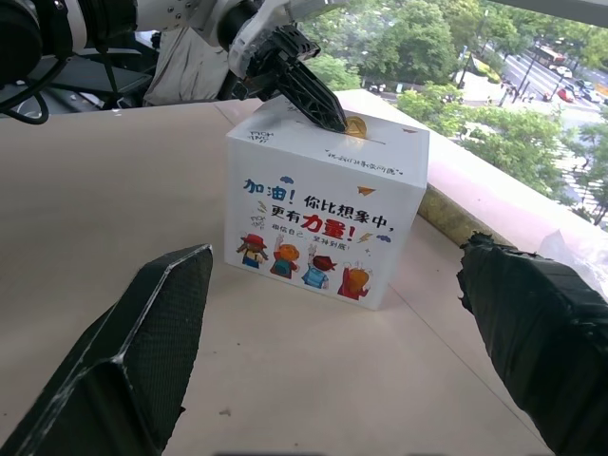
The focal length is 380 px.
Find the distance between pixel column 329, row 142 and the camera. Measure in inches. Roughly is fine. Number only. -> 12
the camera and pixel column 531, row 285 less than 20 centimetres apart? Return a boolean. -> True
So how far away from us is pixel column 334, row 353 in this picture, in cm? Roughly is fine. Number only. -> 32
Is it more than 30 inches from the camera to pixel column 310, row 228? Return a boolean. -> False
